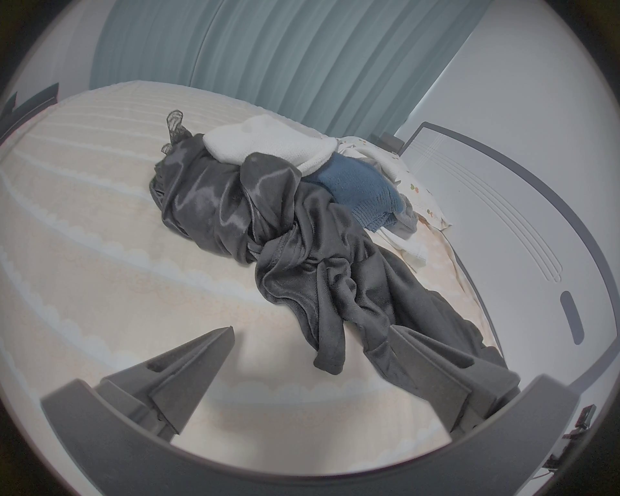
camera range to the surface at (x=164, y=302) (inches) = 3.8
est. distance the surface at (x=271, y=208) to the surface at (x=164, y=302) (inches) = 4.4
measured depth of the surface at (x=287, y=170) (inches) = 5.5
the surface at (x=271, y=208) depth (from camera) (inches) = 5.5
the surface at (x=317, y=261) camera range (inches) = 6.1
the surface at (x=247, y=196) depth from viewpoint (inches) = 5.2
camera depth of the surface at (x=214, y=272) (inches) = 5.1
